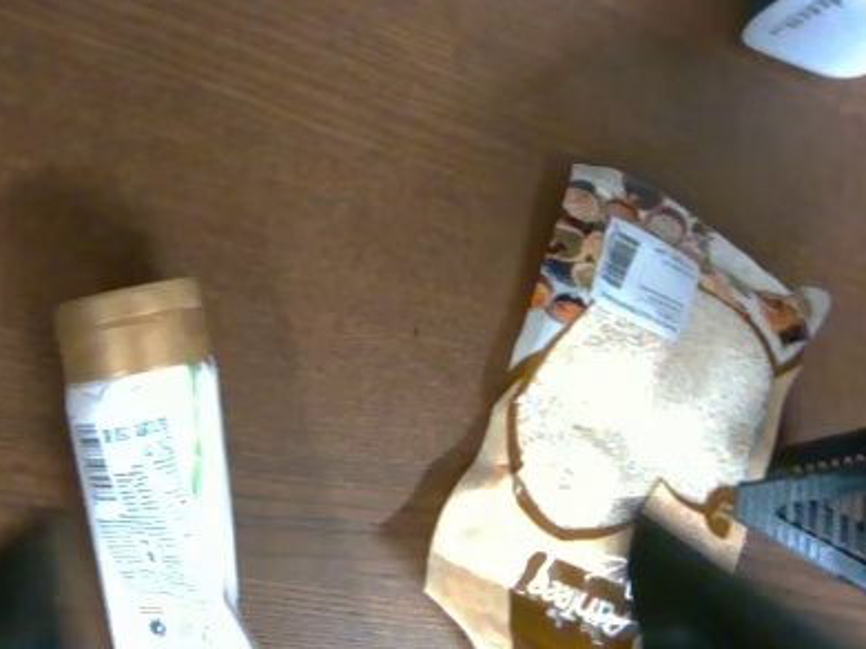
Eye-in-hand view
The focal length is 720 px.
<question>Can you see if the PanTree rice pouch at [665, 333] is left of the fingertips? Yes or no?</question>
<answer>No.</answer>
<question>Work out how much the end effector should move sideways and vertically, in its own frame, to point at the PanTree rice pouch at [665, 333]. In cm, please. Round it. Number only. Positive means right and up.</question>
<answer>[14, -9]</answer>
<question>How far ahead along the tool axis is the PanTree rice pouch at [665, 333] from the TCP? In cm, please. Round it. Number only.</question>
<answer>21</answer>
